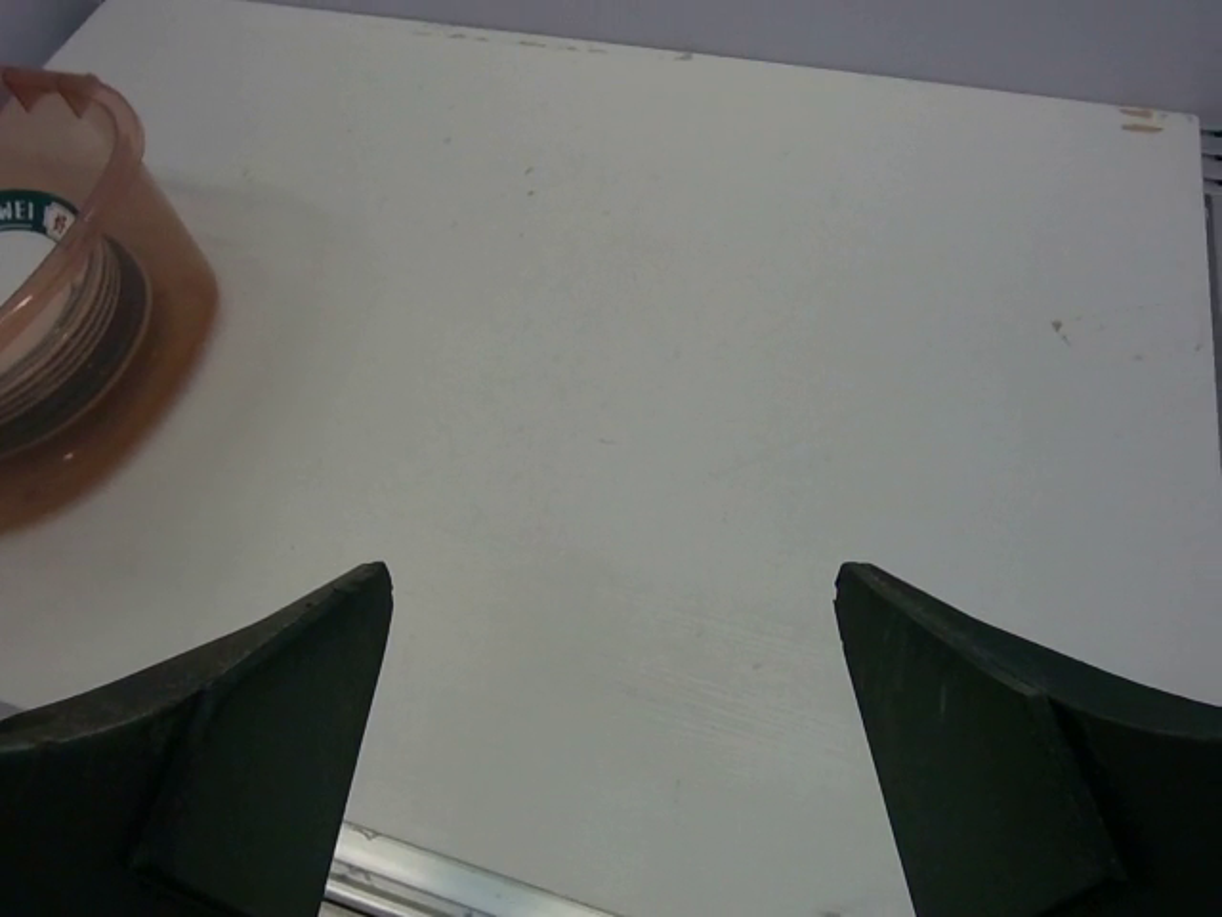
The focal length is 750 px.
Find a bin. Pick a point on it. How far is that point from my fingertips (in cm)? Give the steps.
Where the fingertips would meet: at (610, 581), depth ≈ 14.9 cm
Bin: at (153, 325), depth ≈ 57.0 cm
Ahead = object depth - fingertip depth = 57.0 - 14.9 = 42.1 cm
Right of the fingertips ≈ -35.6 cm
Down from the fingertips ≈ -12.9 cm
Distance = √(ahead² + right² + down²) = √(42.1² + (-35.6)² + (-12.9)²) = 56.6 cm
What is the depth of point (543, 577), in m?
0.479
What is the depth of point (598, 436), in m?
0.523
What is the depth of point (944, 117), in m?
0.646
